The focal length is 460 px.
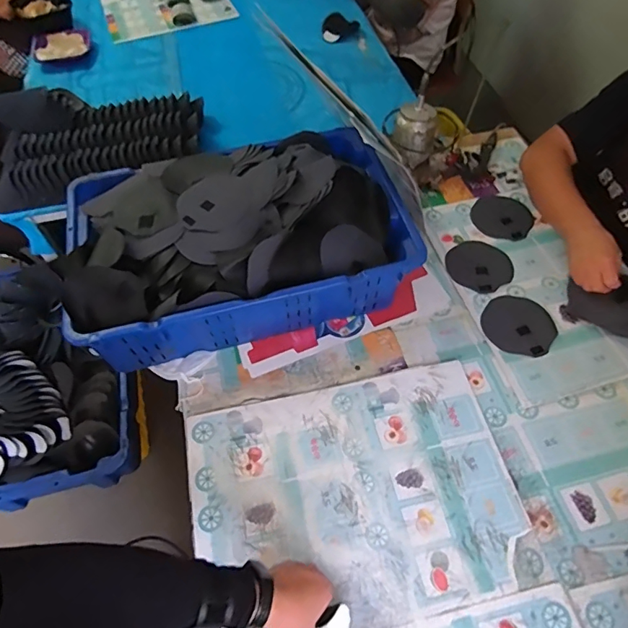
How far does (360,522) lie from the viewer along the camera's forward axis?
0.760m

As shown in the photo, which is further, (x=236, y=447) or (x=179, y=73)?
(x=179, y=73)

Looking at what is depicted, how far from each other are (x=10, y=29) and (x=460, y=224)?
214.2 centimetres

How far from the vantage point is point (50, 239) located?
52.21 inches

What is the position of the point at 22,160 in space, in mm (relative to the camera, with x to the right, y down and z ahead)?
(-738, -389, 1173)

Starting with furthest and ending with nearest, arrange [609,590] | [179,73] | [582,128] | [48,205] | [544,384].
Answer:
[179,73] → [48,205] → [582,128] → [544,384] → [609,590]

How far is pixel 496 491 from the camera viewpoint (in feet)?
2.563

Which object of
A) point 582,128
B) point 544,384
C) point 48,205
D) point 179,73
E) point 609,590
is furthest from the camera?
point 179,73

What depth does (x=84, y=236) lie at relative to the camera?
948 mm

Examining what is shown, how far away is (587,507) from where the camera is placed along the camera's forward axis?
2.548 ft

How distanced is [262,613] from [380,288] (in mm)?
595

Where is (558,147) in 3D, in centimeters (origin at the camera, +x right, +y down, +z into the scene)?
(54.0, -36.8, 102.4)

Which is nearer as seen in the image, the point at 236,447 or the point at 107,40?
the point at 236,447

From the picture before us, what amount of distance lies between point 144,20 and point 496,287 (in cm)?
168.9

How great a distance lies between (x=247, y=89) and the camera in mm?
1499

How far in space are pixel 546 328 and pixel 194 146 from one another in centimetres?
96.6

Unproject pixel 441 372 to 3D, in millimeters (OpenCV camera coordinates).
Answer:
(248, 113, 903)

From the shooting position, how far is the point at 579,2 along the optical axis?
2.167 metres

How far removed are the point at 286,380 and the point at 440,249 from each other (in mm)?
480

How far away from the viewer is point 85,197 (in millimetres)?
999

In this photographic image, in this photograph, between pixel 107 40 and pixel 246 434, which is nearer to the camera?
pixel 246 434

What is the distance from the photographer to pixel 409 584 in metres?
0.715

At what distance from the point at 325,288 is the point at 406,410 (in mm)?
272
